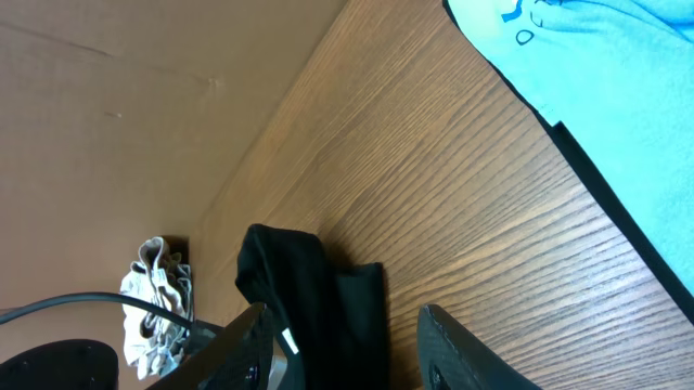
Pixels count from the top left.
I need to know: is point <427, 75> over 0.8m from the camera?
No.
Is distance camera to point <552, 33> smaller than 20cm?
No.
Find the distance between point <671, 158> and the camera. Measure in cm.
20cm, roughly.
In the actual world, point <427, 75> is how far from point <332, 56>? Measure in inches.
That's roughly 7in.
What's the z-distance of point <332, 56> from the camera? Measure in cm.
It's roughly 49cm from the lens.
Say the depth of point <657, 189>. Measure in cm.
Approximately 21cm.
